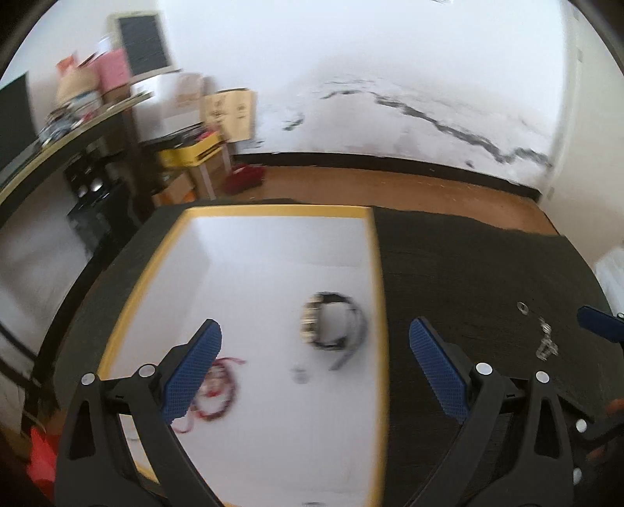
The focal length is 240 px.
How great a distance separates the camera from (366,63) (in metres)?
1.038

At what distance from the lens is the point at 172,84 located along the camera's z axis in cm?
82.2

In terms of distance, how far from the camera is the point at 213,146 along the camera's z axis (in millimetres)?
1150

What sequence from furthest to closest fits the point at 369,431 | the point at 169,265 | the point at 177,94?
1. the point at 177,94
2. the point at 169,265
3. the point at 369,431

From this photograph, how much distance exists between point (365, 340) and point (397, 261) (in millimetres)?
145

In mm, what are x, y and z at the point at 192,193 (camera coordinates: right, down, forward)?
(-654, -323, 1164)

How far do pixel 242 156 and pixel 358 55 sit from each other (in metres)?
1.063

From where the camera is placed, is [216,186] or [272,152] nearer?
[216,186]

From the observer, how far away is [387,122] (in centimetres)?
127.8

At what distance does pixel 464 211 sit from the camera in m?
1.187

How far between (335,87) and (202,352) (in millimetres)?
1511

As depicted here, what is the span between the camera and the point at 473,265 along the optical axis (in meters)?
0.339

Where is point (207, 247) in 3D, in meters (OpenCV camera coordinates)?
(-0.160, -0.007, 0.341)

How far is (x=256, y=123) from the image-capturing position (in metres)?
1.415

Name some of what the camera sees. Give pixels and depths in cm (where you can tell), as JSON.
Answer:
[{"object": "yellow-rimmed white box", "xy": [344, 253], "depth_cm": 32.6}, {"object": "silver ring", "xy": [522, 307]}, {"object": "black desk", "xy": [80, 132]}]

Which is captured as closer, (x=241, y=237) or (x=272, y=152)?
(x=241, y=237)

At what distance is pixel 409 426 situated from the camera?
0.187 metres

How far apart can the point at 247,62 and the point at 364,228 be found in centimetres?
148.8
